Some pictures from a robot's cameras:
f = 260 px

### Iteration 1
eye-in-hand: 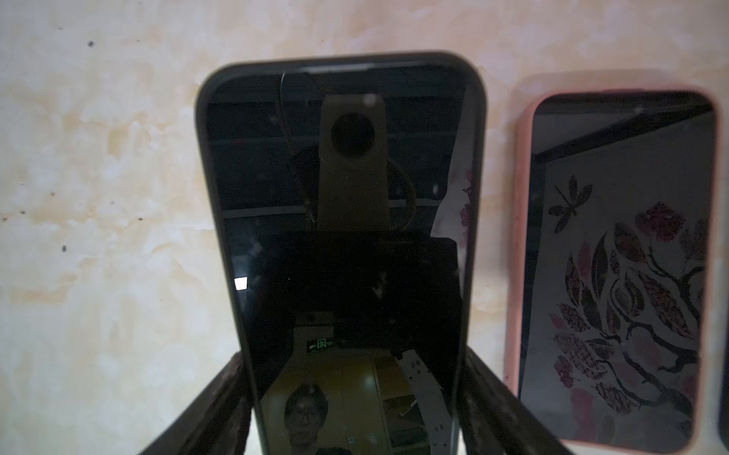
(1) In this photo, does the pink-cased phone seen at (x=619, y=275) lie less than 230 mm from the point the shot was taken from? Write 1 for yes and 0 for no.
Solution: 1
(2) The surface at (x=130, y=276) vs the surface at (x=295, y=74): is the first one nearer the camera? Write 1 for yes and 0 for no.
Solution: 0

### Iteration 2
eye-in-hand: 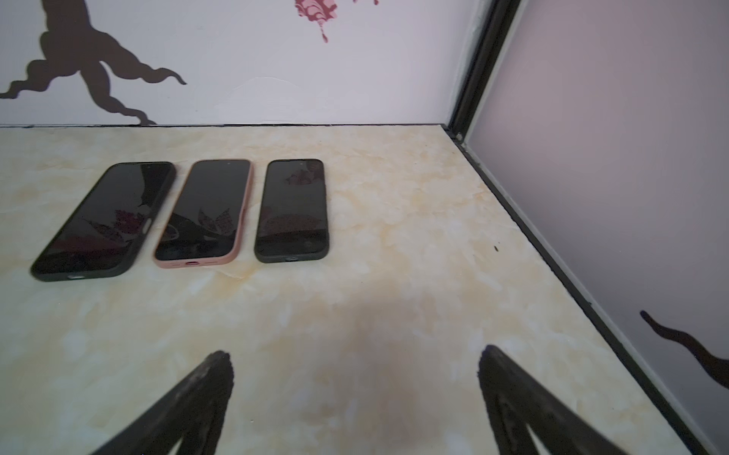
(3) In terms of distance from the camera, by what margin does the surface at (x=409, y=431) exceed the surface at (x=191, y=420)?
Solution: Around 96 mm
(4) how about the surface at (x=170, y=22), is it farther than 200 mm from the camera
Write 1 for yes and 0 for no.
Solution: 1
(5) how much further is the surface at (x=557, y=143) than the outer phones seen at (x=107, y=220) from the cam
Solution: Around 63 mm
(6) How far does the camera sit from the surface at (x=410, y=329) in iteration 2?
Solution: Around 215 mm
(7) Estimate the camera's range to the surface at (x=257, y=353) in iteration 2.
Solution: Around 194 mm
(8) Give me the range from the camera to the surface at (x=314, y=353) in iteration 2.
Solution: Around 197 mm
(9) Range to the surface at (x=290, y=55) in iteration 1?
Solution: Around 145 mm
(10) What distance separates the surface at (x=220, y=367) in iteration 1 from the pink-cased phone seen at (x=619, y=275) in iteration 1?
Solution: Around 211 mm
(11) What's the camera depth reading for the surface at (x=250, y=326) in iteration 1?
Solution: Around 75 mm
